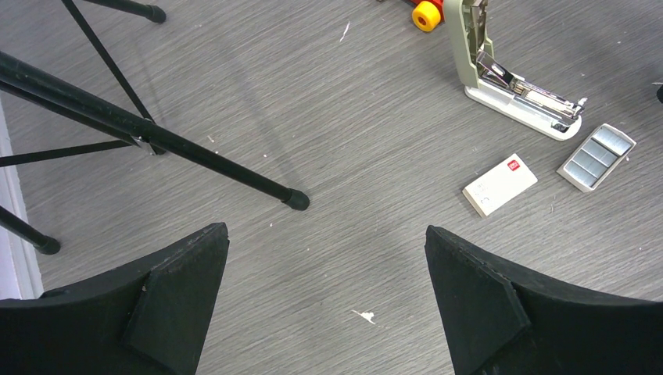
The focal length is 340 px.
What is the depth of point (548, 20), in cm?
32.9
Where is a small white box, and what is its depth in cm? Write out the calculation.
Pixel: (507, 180)
Edge pixels: (472, 204), (526, 167)
Apparent size = √((526 − 472)² + (204 − 167)²) = 65 px
True size ≈ 5.7 cm
Depth = focal length × true size / apparent size = 340 × 5.7 / 65 = 29.8 cm
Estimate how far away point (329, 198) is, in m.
0.336
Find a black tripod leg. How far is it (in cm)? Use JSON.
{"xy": [47, 245], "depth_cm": 36.1}
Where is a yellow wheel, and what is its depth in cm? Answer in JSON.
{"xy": [427, 17], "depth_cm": 32.9}
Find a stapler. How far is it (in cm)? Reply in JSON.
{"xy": [496, 87], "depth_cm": 29.9}
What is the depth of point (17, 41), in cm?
44.3
